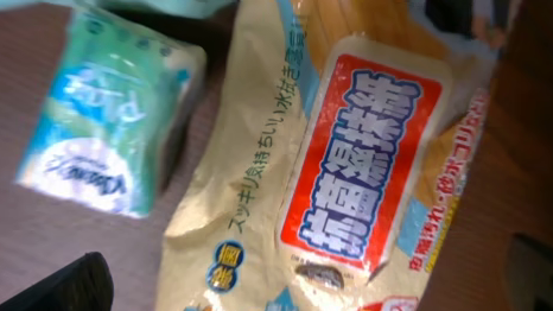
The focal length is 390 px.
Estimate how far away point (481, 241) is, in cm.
21.6
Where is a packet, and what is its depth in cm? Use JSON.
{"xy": [127, 81], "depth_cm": 13.9}
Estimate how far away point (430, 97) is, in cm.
14.9
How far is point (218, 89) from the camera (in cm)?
17.8
